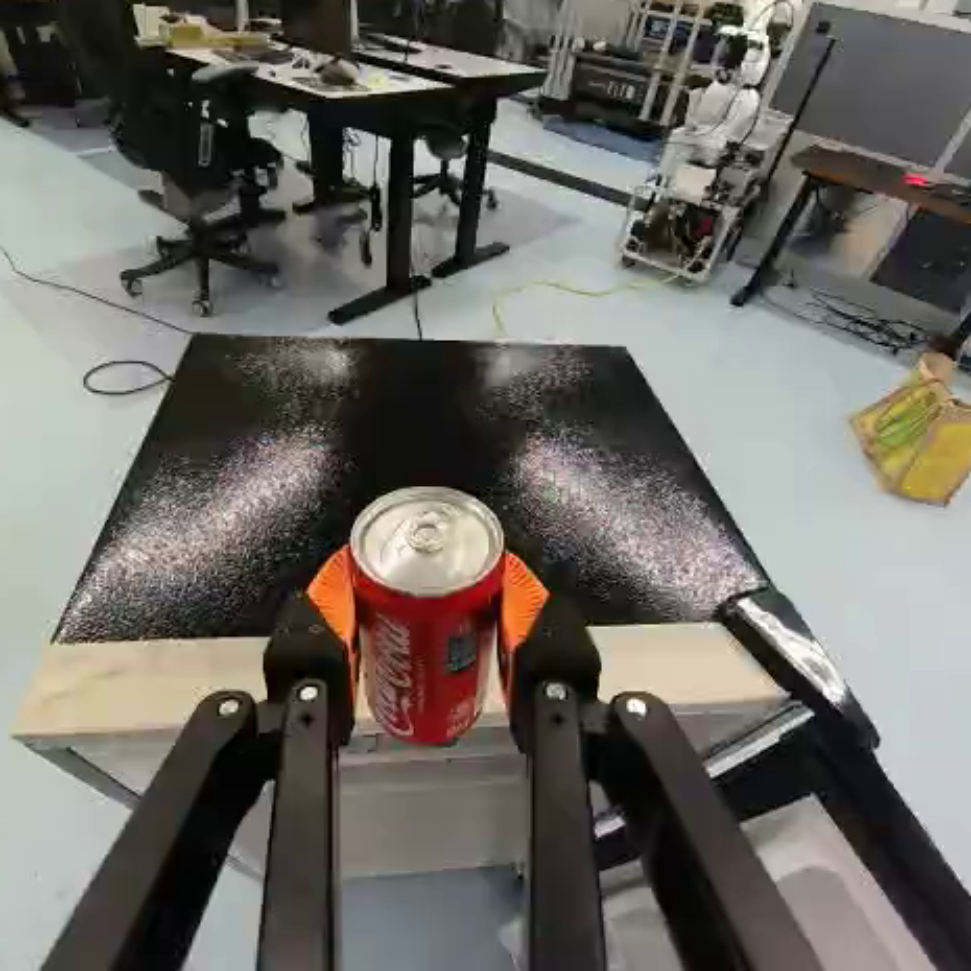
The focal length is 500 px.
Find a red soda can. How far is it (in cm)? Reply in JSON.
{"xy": [427, 669], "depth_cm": 18.2}
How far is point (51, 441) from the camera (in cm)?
146.7
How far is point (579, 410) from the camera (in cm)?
47.9
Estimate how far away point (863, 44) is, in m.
2.141
